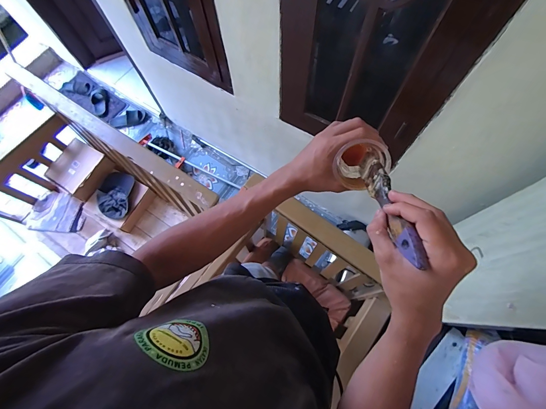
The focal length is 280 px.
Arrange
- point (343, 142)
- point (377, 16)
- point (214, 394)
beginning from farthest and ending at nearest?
point (377, 16) > point (343, 142) > point (214, 394)

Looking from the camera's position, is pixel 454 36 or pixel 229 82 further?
pixel 229 82

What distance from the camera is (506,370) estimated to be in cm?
41.2

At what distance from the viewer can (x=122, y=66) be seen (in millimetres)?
2306

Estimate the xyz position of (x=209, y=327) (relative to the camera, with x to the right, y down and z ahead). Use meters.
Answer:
(-0.063, 0.123, 0.280)

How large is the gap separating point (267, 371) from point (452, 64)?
730 millimetres

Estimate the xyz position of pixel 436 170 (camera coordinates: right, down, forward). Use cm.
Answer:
(57.0, -11.8, 98.4)

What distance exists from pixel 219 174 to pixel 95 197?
78.4cm

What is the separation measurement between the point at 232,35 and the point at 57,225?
1.466 meters

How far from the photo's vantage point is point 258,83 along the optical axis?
1.154 m

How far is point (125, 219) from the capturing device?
1.514 m

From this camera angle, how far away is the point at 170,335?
0.244 metres

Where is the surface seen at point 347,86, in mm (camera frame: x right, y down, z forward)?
(232, -370, 881)

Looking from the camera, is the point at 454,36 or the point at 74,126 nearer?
the point at 454,36

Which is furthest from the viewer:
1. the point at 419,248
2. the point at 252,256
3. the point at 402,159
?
the point at 252,256

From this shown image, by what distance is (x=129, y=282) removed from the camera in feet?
0.991

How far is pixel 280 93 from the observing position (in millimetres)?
1096

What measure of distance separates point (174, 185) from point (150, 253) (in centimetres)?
71.1

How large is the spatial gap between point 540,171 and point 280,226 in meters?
0.867

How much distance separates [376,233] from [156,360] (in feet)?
0.739

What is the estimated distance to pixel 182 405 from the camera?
19.5 centimetres

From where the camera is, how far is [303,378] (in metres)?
0.380

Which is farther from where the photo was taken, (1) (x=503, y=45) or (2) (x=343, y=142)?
(1) (x=503, y=45)
